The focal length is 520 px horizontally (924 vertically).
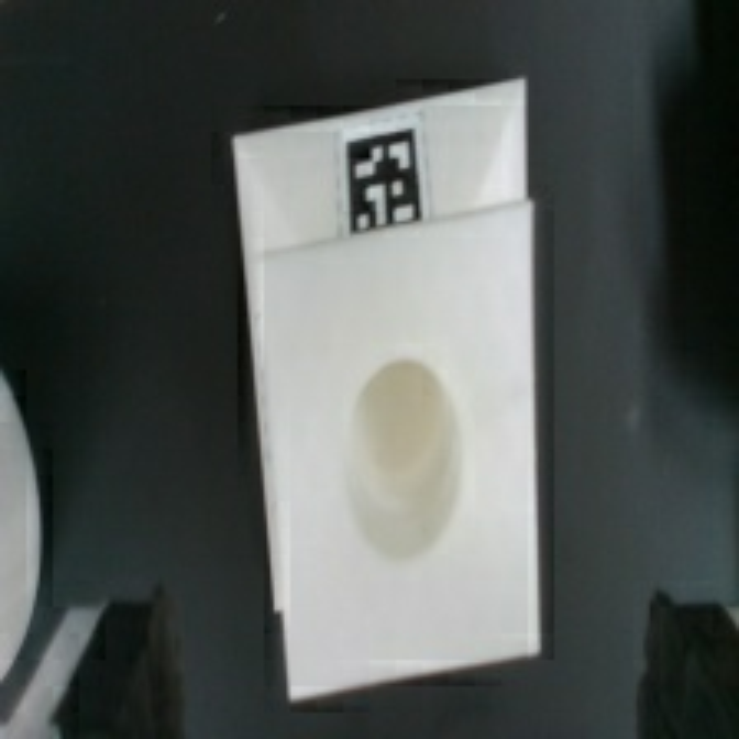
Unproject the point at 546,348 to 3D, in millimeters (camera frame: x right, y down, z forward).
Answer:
(57, -3, 175)

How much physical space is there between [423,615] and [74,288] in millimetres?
130

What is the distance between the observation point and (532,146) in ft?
0.546

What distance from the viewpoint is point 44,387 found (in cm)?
17.4

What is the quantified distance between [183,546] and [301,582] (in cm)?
8.5

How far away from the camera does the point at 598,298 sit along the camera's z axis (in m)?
0.173

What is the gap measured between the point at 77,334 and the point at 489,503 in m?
0.138

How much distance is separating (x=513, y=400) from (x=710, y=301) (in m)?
0.107

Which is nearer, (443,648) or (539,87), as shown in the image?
(443,648)

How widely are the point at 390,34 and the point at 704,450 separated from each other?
5.22 inches

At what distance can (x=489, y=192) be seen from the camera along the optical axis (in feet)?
0.485

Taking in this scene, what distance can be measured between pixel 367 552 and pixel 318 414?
0.020m

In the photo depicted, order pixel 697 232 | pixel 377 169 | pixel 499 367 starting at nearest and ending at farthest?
pixel 499 367 → pixel 377 169 → pixel 697 232

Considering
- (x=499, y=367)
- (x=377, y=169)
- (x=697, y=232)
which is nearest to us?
(x=499, y=367)

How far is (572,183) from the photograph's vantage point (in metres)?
0.168

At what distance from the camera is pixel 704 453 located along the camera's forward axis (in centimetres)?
18.0

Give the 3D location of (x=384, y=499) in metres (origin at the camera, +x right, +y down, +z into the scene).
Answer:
(0.002, 0.019, 0.128)

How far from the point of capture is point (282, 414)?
0.109 metres

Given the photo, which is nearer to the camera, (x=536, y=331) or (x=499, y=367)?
(x=499, y=367)

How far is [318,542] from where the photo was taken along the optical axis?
0.368 ft

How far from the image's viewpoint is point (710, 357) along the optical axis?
17.6 centimetres

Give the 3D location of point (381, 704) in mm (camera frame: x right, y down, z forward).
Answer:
(2, 70, 190)

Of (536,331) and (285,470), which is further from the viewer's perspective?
(536,331)
